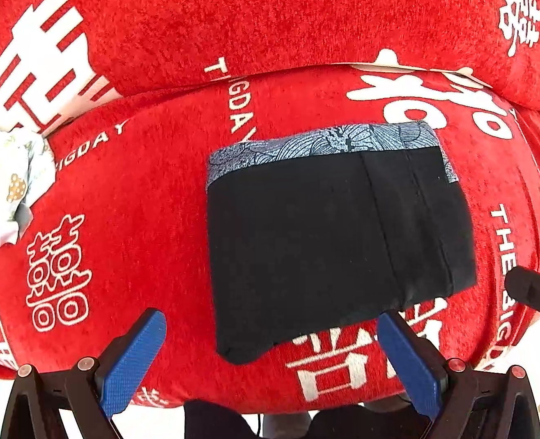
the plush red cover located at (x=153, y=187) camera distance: 34.2 cm.
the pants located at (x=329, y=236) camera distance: 21.9 cm.
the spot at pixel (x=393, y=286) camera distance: 20.3 cm.
